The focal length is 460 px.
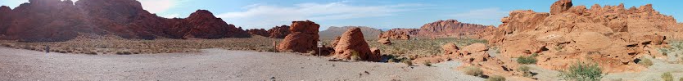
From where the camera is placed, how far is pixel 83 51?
32.4m

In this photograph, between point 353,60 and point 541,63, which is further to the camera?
point 353,60

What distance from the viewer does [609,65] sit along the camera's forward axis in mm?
17519

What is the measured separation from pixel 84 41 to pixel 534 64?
212 feet

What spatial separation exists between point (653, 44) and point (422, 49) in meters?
29.5

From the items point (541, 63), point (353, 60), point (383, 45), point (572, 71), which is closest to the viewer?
point (572, 71)

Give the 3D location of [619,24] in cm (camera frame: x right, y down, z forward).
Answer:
(1162, -68, 1908)

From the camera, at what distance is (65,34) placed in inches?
2897

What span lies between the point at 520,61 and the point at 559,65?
2.86 metres

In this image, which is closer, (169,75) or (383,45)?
(169,75)

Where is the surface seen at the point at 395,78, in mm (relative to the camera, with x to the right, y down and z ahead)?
(1812, 1254, 15137)

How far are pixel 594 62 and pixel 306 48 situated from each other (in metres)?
22.5

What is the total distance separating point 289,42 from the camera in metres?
35.7

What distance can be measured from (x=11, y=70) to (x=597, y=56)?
1997 cm

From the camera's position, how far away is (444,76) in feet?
52.9

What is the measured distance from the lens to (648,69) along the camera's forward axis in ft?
60.6

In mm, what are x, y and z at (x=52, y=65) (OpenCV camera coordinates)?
(-10416, 915, 16316)

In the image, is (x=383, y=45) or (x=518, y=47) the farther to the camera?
(x=383, y=45)

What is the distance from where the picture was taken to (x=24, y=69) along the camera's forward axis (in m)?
13.7

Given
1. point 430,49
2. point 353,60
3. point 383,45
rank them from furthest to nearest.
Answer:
point 383,45 → point 430,49 → point 353,60

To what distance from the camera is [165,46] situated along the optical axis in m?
54.0

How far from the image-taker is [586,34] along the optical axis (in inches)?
730

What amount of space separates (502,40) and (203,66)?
68.8ft
